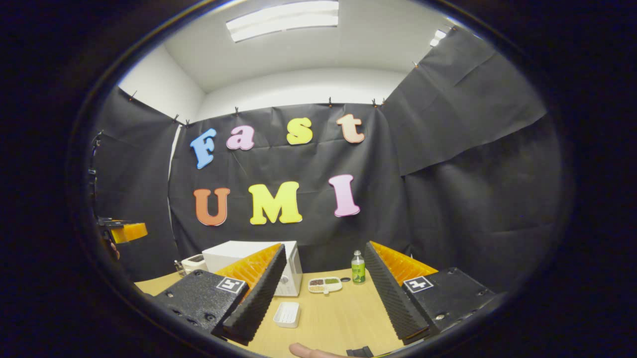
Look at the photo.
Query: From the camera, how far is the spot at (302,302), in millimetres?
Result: Approximately 487 millimetres.
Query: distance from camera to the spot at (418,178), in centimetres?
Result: The depth is 83.3 centimetres.
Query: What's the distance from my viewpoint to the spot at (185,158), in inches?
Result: Roughly 39.6 inches from the viewpoint.
